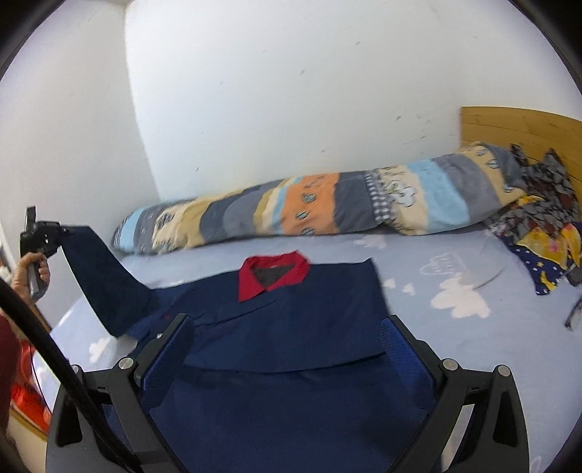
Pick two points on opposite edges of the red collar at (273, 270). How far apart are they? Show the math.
Real span ≈ 17.3 cm
Opposite edges: (239, 282), (306, 259)
Apparent span = √((306 - 239)² + (282 - 259)²) = 71 px
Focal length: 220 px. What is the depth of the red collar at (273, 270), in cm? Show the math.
Depth = focal length · real span / apparent span = 220 · 17.3 / 71 = 53.6 cm
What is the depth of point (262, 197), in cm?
76.1
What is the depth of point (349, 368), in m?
0.284
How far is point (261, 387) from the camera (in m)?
0.290
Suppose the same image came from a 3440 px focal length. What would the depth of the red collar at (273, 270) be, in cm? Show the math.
Depth = focal length · real span / apparent span = 3440 · 17.3 / 71 = 838.2 cm
